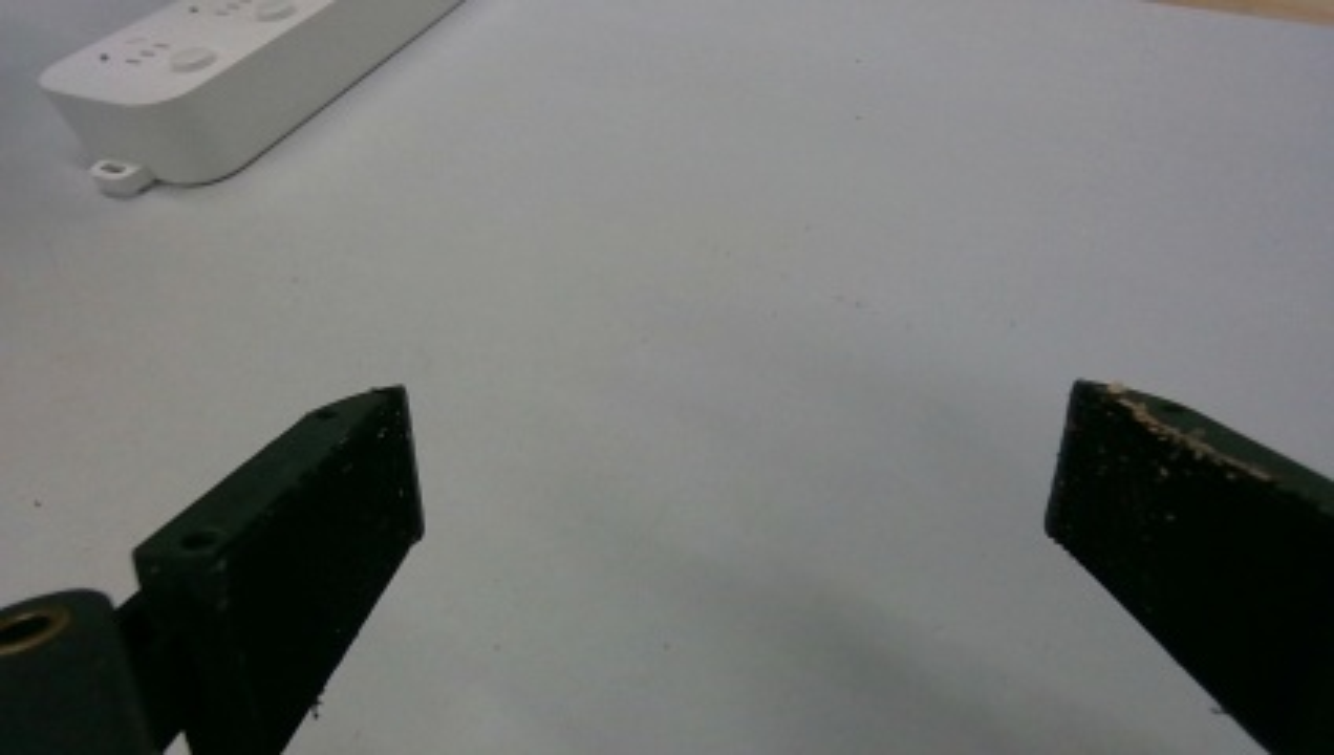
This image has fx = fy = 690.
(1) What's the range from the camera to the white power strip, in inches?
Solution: 8.8 in
